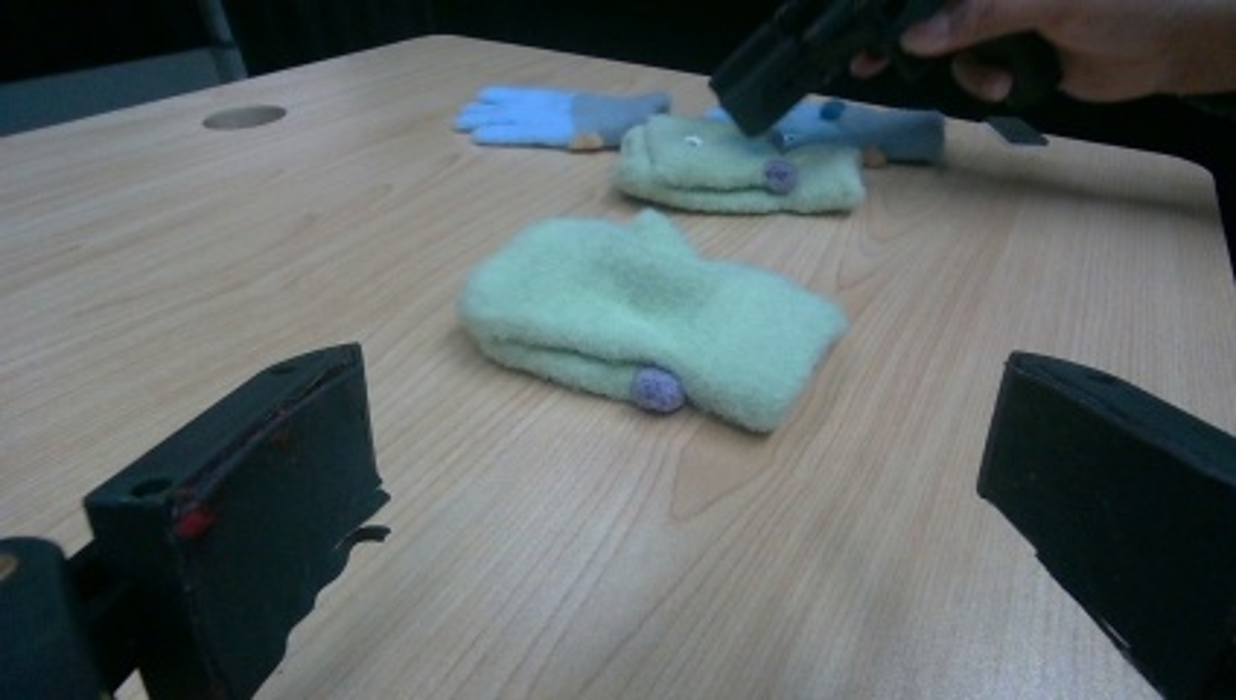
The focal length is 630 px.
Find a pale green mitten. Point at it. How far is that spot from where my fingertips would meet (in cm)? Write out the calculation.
Where the fingertips would meet: pixel (675, 386), depth ≈ 11.2 cm
Pale green mitten: pixel (599, 304), depth ≈ 19.1 cm
Forward = object depth − fingertip depth = 19.1 − 11.2 = 7.9 cm
Right of the fingertips ≈ -1.5 cm
Down from the fingertips ≈ -2.0 cm
Total distance = √(forward² + right² + down²) = √(7.9² + (-1.5)² + (-2.0)²) = 8.3 cm
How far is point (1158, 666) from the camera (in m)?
0.07
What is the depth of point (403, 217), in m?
0.29
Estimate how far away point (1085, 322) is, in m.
0.23
